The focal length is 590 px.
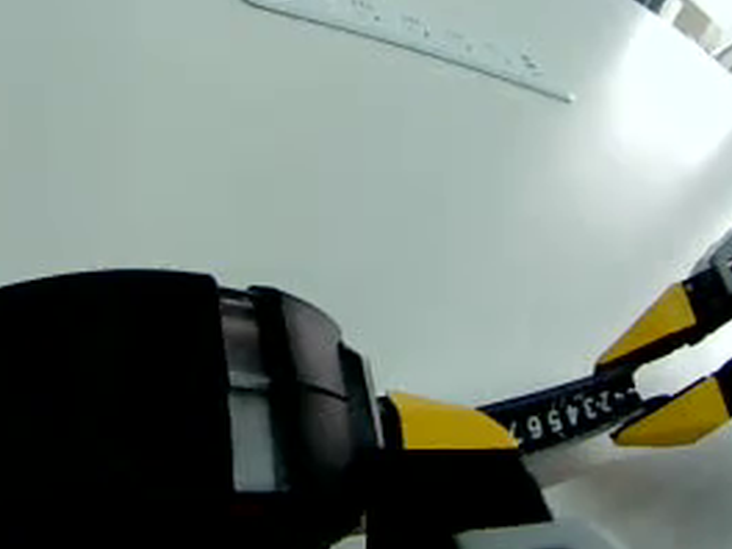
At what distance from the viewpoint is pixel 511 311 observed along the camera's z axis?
25.8 cm

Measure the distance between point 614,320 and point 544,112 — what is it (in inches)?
7.15

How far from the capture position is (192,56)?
0.246 meters

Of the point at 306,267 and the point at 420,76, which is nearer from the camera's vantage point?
the point at 306,267

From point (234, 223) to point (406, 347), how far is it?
0.255ft

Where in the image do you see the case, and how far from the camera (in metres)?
(134,420), 0.077 metres

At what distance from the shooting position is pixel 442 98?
13.47 inches

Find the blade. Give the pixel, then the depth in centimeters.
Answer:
(561, 414), 18.9 centimeters

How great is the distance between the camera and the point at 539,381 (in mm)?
243

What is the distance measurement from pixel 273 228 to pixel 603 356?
0.145 metres

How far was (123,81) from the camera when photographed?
0.213 meters

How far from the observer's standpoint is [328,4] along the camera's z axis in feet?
1.132

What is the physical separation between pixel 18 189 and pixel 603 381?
219mm

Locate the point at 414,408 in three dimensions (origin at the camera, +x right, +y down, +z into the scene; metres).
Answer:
(0.011, 0.027, 0.115)

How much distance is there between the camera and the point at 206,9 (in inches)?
10.81

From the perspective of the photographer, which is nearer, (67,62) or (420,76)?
(67,62)

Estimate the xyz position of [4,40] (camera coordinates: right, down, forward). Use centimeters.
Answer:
(-14.5, -9.4, 19.0)

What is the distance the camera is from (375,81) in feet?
1.031

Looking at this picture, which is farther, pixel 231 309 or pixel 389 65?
pixel 389 65
